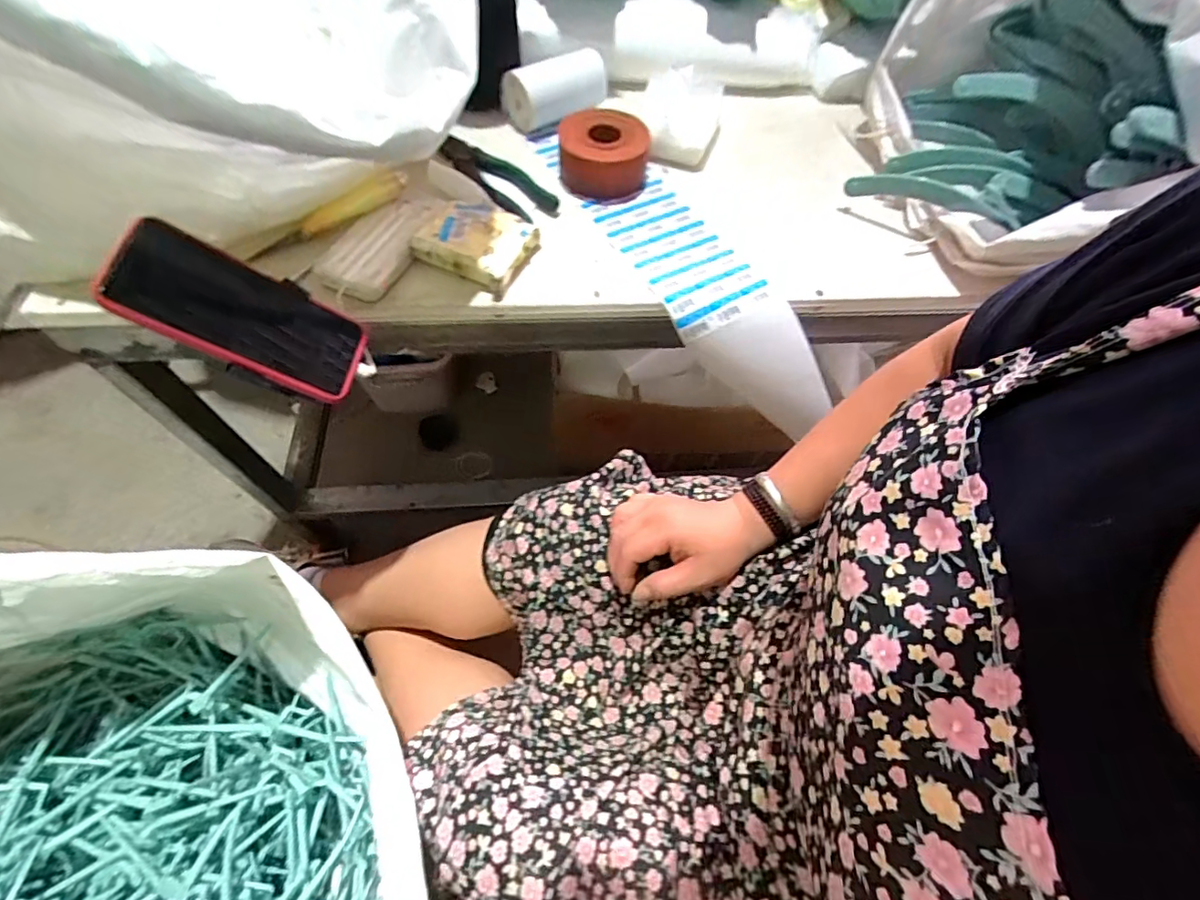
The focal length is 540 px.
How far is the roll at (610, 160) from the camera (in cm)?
60.2
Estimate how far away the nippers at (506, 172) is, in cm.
59.2
